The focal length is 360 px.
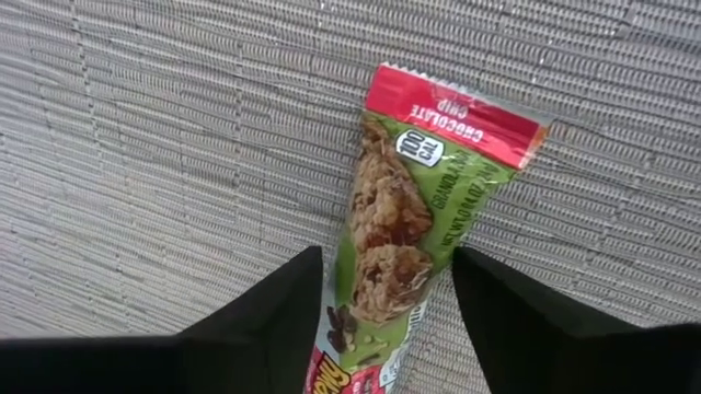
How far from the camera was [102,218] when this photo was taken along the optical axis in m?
0.137

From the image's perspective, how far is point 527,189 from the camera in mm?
95

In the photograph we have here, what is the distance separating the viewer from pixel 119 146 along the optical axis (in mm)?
120

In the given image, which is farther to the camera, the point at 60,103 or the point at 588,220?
the point at 60,103

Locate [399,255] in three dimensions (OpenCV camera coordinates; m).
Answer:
(0.011, 0.015, 0.091)

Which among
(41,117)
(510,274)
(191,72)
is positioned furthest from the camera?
(41,117)

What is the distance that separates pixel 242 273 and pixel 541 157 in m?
0.106

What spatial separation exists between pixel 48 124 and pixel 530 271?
0.168 metres

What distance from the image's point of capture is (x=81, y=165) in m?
0.128

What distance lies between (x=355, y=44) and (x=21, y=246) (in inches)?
6.97

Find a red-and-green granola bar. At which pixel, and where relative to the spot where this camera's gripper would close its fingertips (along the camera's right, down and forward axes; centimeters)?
(422, 208), offset (0.5, -1.6, -2.4)

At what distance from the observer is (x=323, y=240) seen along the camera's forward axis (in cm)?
11.7

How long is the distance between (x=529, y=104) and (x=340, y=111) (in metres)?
0.048

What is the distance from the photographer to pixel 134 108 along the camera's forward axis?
0.368 feet

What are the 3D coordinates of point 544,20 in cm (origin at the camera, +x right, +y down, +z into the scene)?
(4.2, -3.9, 7.8)

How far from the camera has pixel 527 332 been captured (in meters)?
0.067

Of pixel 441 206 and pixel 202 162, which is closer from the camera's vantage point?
pixel 441 206

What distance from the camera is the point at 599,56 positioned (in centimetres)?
7.8
